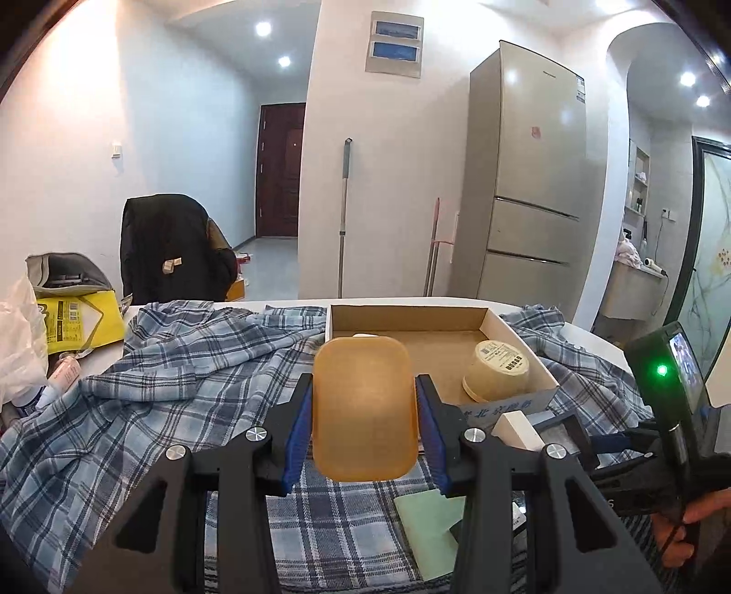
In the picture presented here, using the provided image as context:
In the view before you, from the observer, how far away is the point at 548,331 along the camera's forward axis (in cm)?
39.1

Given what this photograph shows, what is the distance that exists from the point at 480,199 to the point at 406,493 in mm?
1366

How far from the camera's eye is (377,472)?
0.317 ft

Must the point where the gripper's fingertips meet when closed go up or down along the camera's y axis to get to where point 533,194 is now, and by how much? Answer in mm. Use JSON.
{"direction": "up", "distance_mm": 556}

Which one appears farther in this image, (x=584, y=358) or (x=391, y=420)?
(x=584, y=358)

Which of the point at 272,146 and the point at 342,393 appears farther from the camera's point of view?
the point at 272,146

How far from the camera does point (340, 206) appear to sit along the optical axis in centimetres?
153.4

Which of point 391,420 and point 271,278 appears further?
point 271,278

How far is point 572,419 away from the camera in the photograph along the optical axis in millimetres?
200

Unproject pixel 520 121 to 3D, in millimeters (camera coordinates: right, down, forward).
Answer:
(688, -830, 895)

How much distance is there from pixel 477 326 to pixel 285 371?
285 mm

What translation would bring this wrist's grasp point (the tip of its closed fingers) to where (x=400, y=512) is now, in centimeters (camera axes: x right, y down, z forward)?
(2.5, 10.6, 2.5)

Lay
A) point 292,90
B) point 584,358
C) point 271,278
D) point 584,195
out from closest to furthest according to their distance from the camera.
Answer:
point 584,358, point 584,195, point 271,278, point 292,90

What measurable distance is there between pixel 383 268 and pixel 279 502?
1.584m

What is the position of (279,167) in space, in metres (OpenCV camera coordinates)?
(-1.282, -2.130, 3.702)

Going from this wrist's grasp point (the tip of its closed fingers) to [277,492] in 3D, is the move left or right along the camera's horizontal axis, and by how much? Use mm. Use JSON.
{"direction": "left", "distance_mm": 24}

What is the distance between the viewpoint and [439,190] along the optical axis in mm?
1499

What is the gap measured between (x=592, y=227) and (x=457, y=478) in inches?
65.97

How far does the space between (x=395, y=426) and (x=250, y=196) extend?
171.70 inches

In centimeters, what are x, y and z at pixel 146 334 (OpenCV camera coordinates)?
(-31.0, 3.6, 30.8)

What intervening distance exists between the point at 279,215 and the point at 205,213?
303.6 cm

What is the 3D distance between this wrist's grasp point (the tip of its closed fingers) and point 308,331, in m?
0.258

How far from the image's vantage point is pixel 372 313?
0.378 metres

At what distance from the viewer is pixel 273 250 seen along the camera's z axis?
359.5cm

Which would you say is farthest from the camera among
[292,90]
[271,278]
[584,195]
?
[292,90]

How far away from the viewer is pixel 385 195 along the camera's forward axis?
1.512 m

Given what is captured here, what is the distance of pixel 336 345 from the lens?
115 mm
